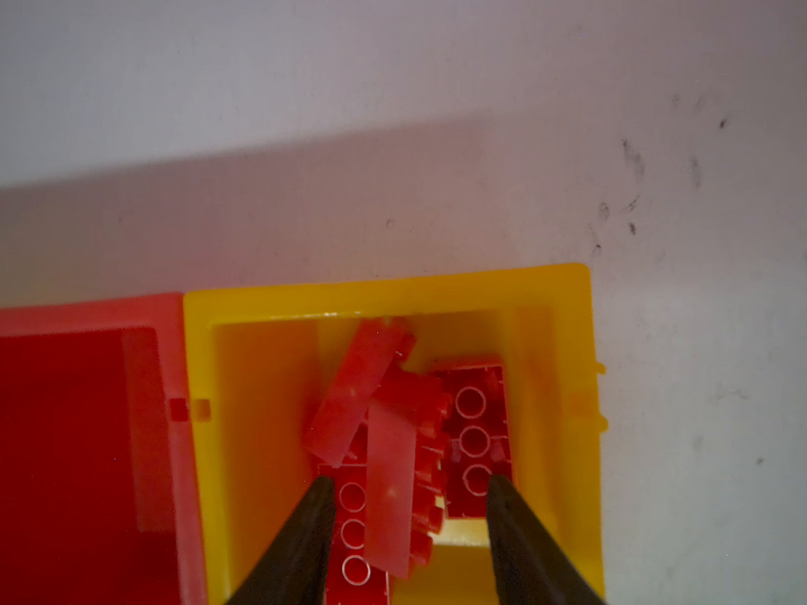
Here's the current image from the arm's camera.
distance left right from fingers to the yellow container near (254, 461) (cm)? 5.2 to the left
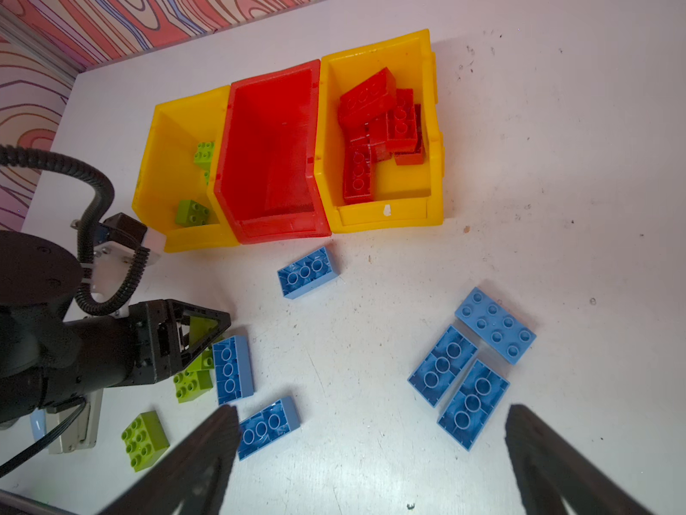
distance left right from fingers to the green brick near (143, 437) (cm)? 25.5 to the left
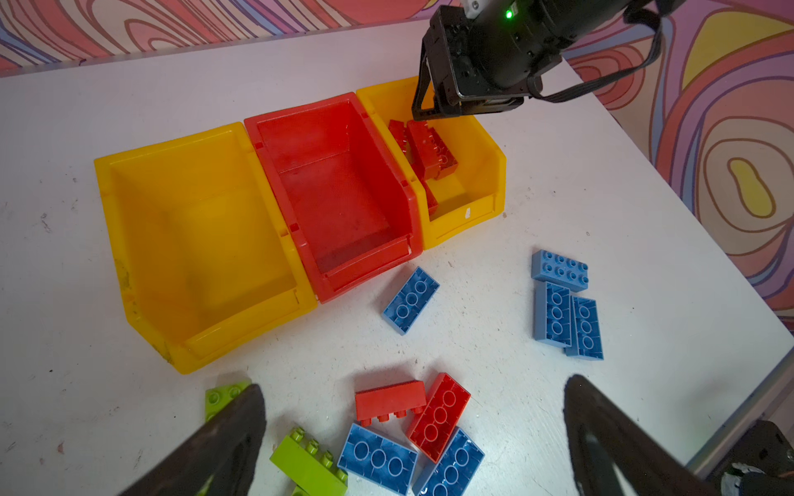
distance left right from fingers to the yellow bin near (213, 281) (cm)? 18.9 to the left
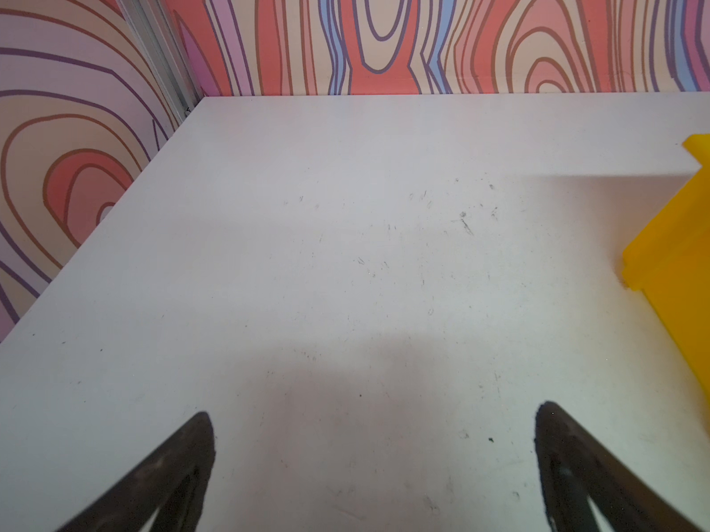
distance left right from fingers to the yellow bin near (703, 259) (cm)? 17.2 to the right
